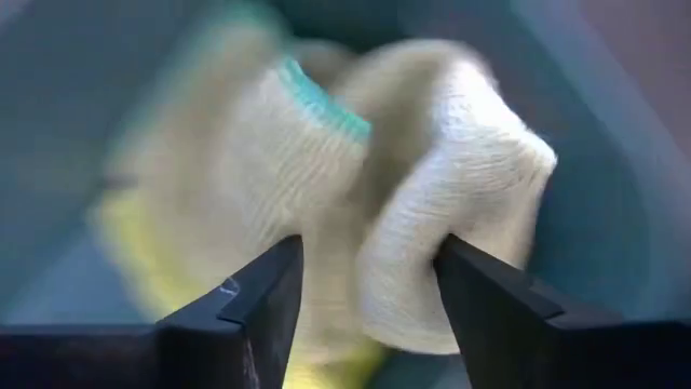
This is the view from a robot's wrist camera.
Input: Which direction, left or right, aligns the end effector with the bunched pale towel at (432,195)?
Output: Right.
